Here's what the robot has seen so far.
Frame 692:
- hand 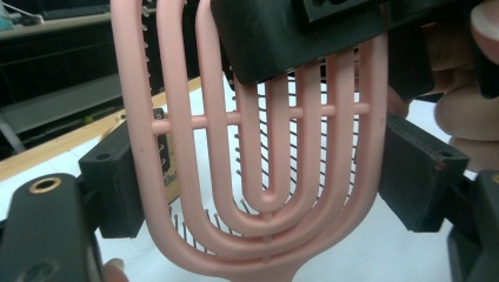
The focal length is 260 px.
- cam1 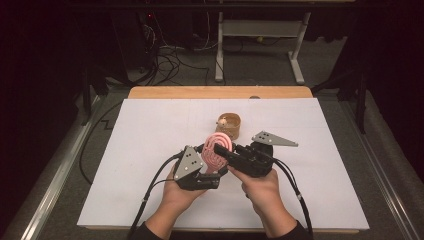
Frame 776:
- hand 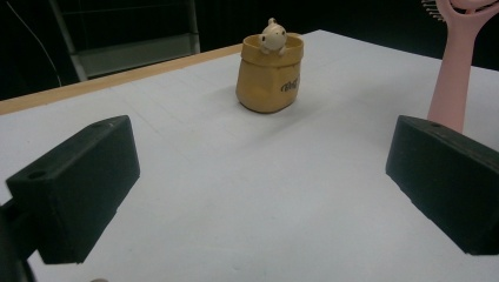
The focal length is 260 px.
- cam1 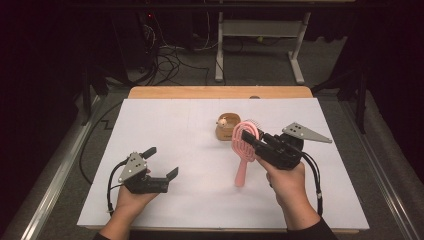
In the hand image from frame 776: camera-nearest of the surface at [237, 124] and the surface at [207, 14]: the surface at [237, 124]
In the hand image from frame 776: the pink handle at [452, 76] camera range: 23 cm
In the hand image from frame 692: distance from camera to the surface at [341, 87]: 7 cm
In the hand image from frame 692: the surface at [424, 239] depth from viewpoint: 22 cm
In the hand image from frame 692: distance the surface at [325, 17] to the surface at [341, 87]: 2 cm
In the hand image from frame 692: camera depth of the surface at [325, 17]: 6 cm
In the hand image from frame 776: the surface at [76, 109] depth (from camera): 32 cm
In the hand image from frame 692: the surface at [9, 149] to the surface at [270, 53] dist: 187 cm
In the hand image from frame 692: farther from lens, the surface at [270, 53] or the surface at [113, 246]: the surface at [113, 246]
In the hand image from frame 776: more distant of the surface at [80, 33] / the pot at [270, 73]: the surface at [80, 33]
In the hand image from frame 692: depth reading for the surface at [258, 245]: 8 cm
